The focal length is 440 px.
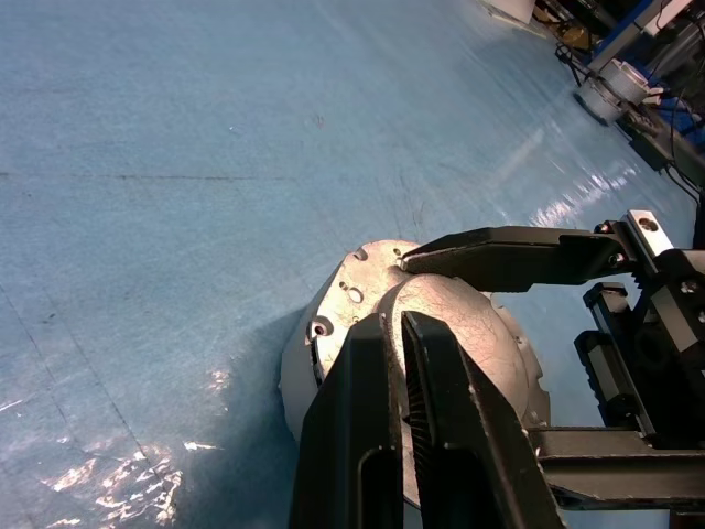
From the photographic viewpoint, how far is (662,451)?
10.8 centimetres

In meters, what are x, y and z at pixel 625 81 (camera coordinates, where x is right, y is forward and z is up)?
(0.363, 0.575, 0.246)

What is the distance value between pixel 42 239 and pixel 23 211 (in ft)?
0.041

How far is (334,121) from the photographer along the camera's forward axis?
0.852 feet

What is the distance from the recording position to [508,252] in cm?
14.7

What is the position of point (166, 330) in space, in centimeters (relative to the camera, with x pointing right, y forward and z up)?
(-6.0, 14.0, -2.1)

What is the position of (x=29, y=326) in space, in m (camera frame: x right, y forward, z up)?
(-0.090, 0.120, -0.017)

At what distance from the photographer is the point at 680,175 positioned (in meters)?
0.699

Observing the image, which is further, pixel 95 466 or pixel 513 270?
pixel 513 270

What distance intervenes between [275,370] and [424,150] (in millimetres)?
204

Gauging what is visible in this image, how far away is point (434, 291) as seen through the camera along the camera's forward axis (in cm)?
13.1

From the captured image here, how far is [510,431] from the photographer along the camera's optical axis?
2.59 inches

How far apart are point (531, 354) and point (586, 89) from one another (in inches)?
24.68

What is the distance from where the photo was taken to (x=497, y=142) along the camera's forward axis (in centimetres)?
38.7

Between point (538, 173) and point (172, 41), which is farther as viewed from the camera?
point (538, 173)

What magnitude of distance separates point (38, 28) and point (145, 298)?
0.450ft

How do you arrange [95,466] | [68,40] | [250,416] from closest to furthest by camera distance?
1. [95,466]
2. [250,416]
3. [68,40]

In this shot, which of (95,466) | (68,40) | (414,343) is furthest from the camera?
(68,40)

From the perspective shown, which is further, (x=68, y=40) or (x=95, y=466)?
(x=68, y=40)

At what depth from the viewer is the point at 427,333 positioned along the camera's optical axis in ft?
0.281

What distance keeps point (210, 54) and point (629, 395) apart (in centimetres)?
24.8

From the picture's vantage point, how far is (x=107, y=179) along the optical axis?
159 millimetres

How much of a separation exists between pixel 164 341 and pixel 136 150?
8.2 cm
